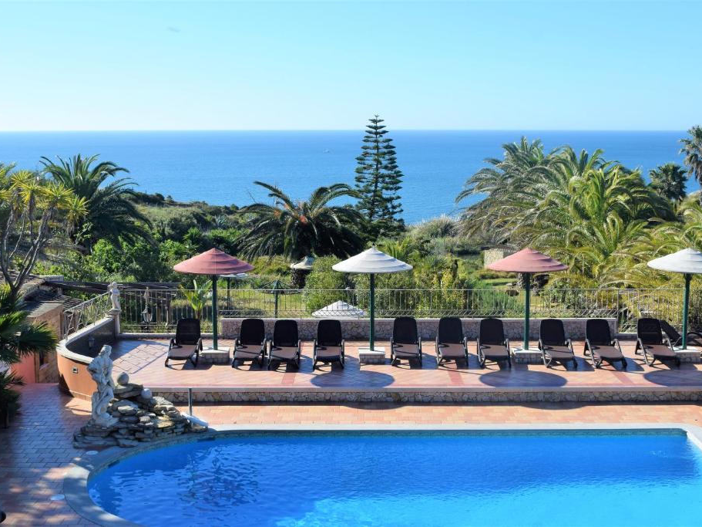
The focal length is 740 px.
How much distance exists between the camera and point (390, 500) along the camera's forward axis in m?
9.78

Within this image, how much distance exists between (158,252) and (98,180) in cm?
575

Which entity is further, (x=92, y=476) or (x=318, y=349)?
(x=318, y=349)

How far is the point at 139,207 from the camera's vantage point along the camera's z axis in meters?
66.2

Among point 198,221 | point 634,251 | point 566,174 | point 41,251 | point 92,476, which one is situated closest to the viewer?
point 92,476

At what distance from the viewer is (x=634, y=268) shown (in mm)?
18244

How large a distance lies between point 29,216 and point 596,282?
13968mm

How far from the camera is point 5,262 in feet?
53.3

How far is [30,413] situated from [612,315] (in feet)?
40.0

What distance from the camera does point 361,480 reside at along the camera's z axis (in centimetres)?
1035

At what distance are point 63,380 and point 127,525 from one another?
224 inches

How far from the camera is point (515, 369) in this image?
1419 centimetres

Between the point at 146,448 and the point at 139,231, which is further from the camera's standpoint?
the point at 139,231

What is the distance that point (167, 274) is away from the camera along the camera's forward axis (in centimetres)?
2766

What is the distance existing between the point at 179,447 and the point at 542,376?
6680 millimetres

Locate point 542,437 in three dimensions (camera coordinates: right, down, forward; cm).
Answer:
(304, 276, 1163)

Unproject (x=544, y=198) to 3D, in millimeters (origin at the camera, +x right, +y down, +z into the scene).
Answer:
(7401, -2477, 28116)

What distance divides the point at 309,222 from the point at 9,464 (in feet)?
64.8

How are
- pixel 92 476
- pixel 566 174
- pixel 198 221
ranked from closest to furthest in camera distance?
1. pixel 92 476
2. pixel 566 174
3. pixel 198 221

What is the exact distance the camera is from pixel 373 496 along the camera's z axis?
32.5 feet

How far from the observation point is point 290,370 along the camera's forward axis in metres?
14.0

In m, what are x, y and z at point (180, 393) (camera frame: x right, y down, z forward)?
(-2.97, 2.26, 12.89)
